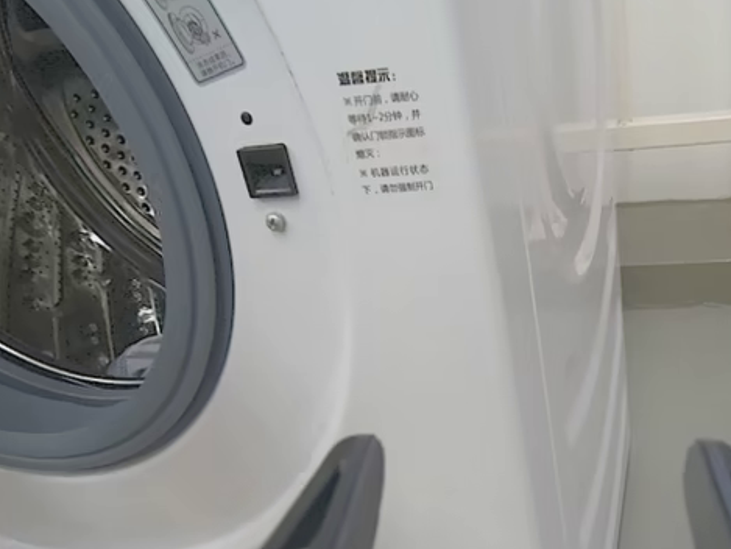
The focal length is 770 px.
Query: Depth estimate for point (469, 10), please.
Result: approx. 26.6 cm
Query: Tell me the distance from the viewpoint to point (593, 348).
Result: approx. 50.6 cm
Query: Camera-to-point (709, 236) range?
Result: approx. 100.9 cm
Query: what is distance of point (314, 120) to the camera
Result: approx. 29.0 cm
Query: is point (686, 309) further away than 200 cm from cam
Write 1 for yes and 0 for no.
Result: 0
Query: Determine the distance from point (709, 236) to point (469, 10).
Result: approx. 86.7 cm
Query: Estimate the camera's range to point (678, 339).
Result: approx. 94.5 cm
